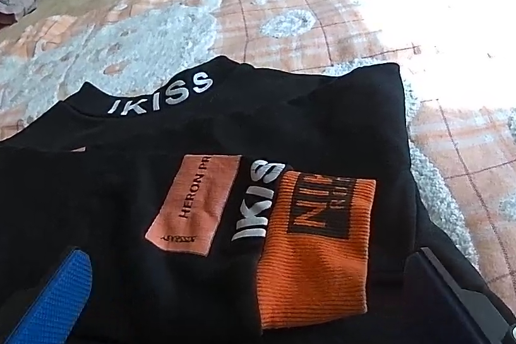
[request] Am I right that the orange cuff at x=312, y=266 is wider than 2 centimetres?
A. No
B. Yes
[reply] B
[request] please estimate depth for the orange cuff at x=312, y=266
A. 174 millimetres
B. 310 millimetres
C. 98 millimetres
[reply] A
